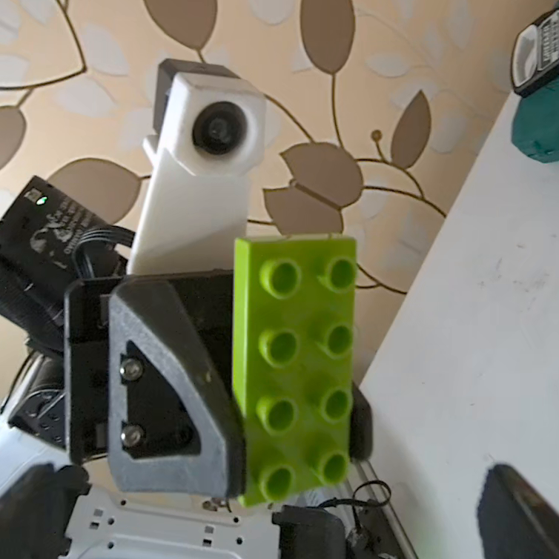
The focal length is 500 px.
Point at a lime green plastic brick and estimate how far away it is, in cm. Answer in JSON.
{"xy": [295, 275], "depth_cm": 12.6}
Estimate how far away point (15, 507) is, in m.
0.08
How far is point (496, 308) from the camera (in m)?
0.55
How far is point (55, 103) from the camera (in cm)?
69.1
